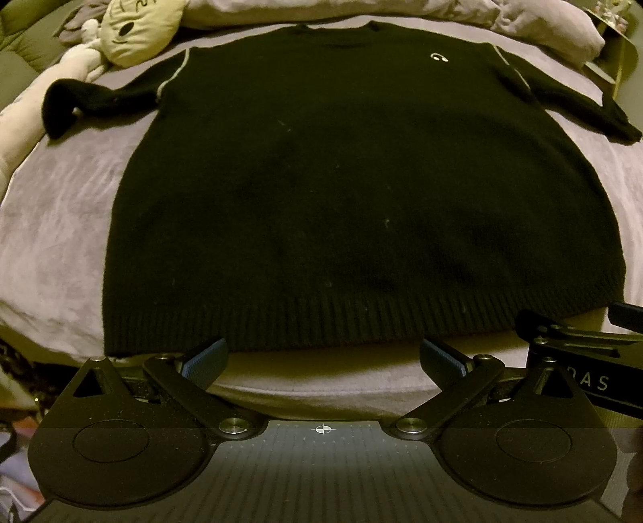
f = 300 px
In this image, the depth of the spot at pixel (139, 133) is roughly 0.342 m.
The camera depth at the spot at pixel (336, 371) is 0.226 m.
Comparing how far the spot at pixel (126, 359) and the spot at pixel (418, 23) are from the camera, the farther is the spot at pixel (418, 23).
In this photo, of the spot at pixel (383, 126) and the spot at pixel (116, 320), the more distant one is the spot at pixel (383, 126).
